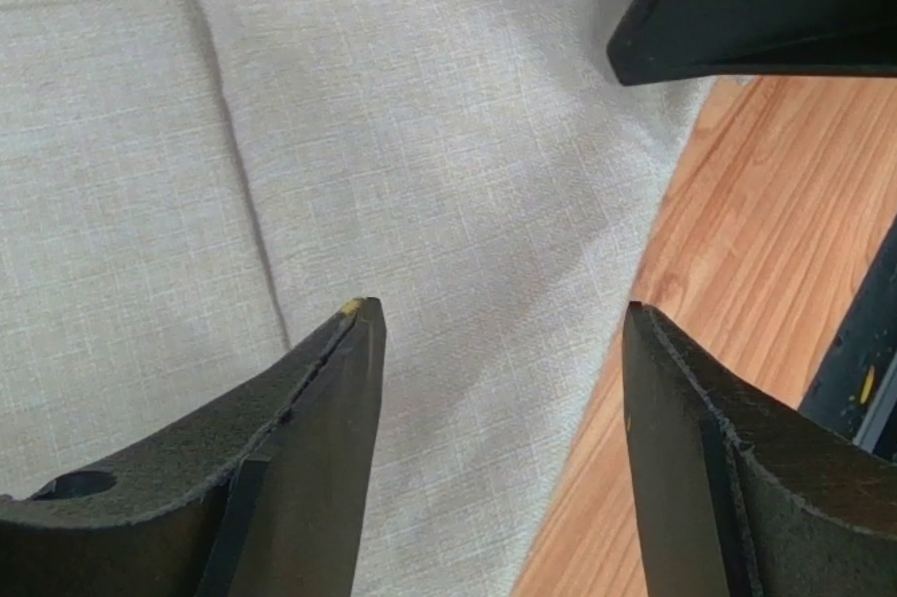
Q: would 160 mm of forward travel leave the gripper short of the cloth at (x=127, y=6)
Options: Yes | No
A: No
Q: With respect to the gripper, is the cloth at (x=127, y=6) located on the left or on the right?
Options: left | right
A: left
